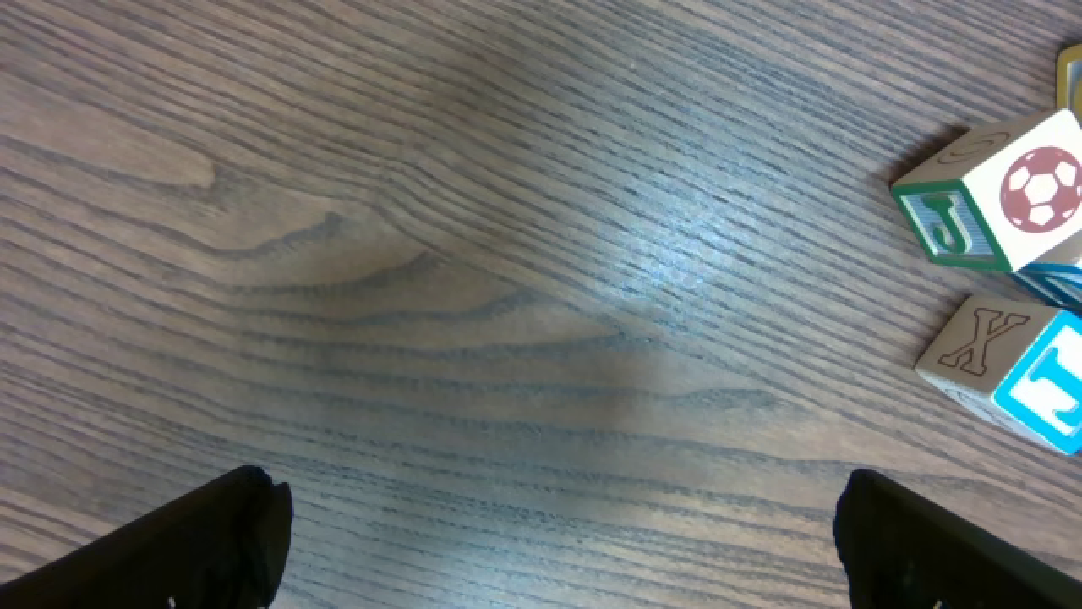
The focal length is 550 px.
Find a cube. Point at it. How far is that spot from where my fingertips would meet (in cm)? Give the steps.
Where the fingertips would meet: pixel (537, 500), depth: about 9.5 cm
Cube: pixel (989, 200), depth: about 13.7 cm
Forward = object depth - fingertip depth = 13.7 - 9.5 = 4.2 cm
Right of the fingertips: about 11.3 cm
Down from the fingertips: about -6.0 cm
Total distance = sqrt(forward^2 + right^2 + down^2) = sqrt(4.2^2 + 11.3^2 + (-6.0)^2) = 13.5 cm
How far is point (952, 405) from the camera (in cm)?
17.6
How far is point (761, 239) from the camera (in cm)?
16.7
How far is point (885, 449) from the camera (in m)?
0.18
